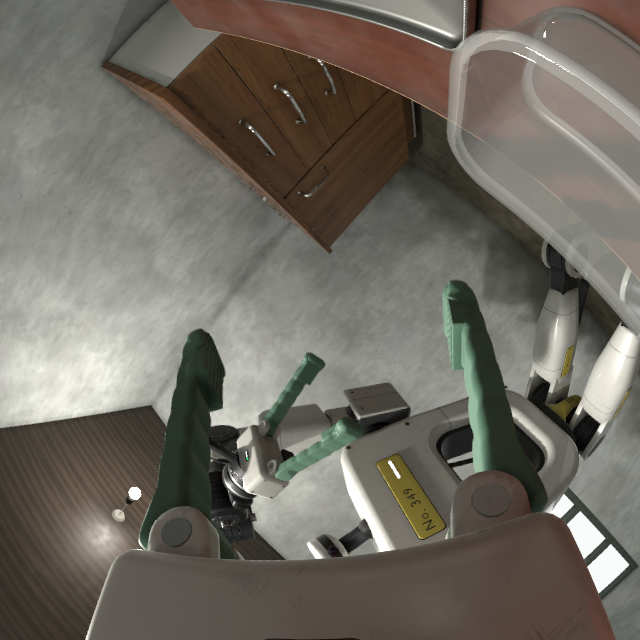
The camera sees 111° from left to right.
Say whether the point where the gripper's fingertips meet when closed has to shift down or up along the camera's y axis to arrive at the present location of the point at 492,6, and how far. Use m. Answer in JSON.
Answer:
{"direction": "up", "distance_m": 0.141}

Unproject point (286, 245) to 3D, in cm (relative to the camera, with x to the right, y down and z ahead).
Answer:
(-21.8, -48.5, 209.6)

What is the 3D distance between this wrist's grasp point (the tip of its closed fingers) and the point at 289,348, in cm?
187.8

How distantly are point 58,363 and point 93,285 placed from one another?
19.65 inches

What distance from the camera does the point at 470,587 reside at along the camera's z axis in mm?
36

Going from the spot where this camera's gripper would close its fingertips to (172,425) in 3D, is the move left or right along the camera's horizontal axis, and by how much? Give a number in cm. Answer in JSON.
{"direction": "left", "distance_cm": 6.0}

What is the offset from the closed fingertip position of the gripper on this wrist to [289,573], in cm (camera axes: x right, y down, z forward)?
(-1.0, 4.0, -13.0)

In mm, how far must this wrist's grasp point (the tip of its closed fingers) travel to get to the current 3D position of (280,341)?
1902

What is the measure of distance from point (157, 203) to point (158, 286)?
508 mm

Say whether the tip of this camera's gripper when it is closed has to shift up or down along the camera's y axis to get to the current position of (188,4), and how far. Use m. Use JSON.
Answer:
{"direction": "up", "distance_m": 0.364}

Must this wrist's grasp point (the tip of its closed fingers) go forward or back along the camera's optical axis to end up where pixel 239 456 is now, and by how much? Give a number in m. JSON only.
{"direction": "forward", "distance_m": 0.243}

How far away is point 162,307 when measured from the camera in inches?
67.54

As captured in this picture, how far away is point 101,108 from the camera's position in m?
0.730

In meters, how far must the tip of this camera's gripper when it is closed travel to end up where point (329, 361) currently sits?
1.797

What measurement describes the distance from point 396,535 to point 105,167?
1355mm

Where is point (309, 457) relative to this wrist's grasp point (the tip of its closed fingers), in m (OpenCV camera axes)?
(-0.016, 0.150, 0.174)

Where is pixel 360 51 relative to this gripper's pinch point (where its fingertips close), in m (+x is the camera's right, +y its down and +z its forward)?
(0.025, -0.200, 0.004)

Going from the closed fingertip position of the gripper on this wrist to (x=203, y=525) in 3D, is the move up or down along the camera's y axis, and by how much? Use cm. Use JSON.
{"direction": "down", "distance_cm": 4.6}

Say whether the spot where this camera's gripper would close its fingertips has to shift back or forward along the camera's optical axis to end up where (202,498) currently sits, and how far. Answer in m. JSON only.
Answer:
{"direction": "back", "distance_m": 0.084}

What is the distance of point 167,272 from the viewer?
1560 millimetres
